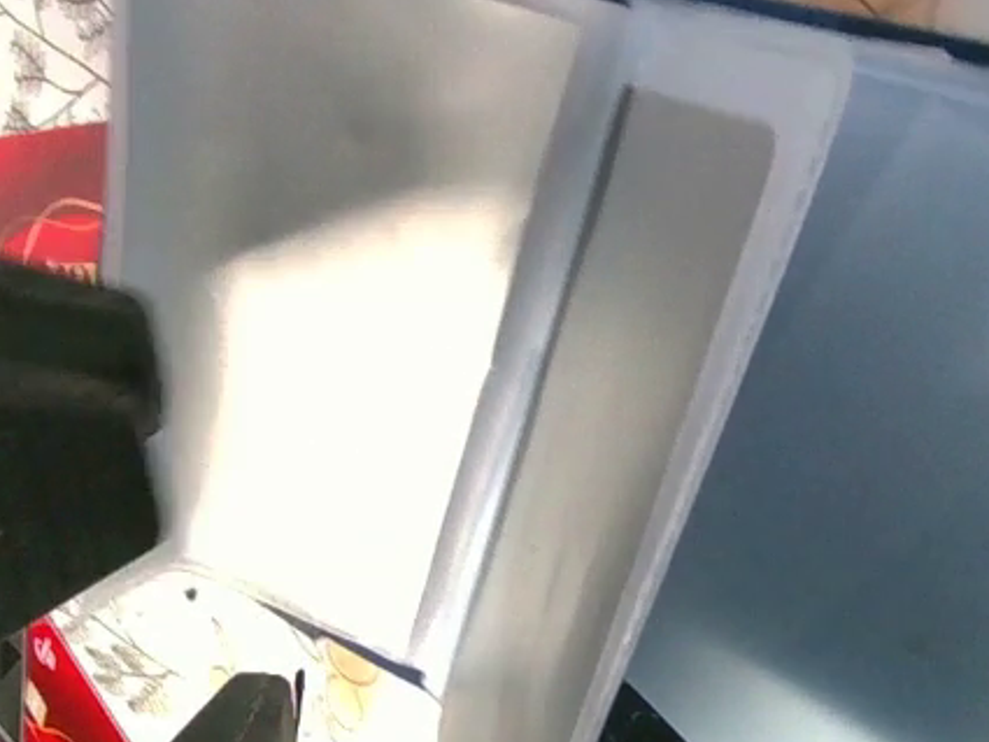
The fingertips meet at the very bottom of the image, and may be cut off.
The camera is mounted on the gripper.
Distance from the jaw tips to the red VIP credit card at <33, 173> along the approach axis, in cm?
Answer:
15.4
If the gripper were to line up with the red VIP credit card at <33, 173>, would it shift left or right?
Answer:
left
